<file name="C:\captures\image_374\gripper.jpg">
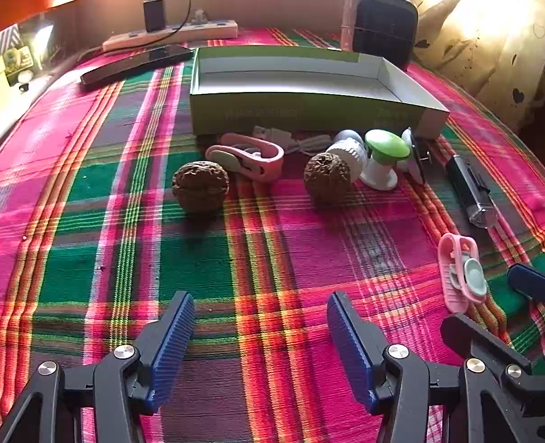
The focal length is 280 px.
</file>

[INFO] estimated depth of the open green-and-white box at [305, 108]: 199 millimeters
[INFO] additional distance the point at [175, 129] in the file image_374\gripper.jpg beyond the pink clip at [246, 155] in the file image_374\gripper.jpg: 45 millimeters
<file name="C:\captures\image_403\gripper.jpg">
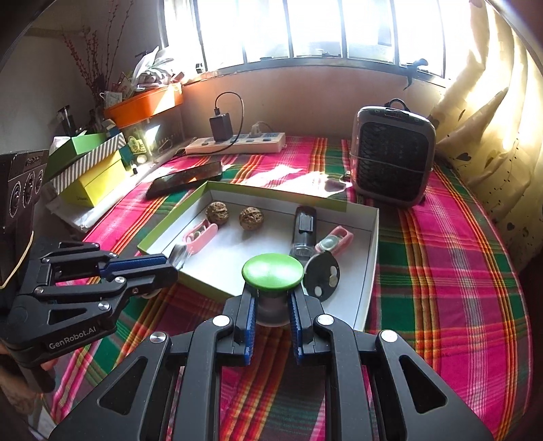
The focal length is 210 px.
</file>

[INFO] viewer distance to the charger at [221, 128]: 452 millimeters
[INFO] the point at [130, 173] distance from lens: 500 millimeters
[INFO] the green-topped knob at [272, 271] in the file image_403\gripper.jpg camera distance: 107 millimeters
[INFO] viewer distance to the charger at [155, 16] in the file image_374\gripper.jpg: 372 millimeters
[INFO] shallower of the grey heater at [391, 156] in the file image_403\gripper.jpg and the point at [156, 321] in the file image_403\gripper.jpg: the point at [156, 321] in the file image_403\gripper.jpg
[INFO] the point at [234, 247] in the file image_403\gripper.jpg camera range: 240 millimeters
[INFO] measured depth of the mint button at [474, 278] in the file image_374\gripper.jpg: 117 millimeters
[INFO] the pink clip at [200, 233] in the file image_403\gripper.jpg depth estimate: 239 millimeters
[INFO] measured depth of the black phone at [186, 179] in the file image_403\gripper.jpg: 370 millimeters
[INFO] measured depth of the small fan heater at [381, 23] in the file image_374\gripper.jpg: 309 millimeters
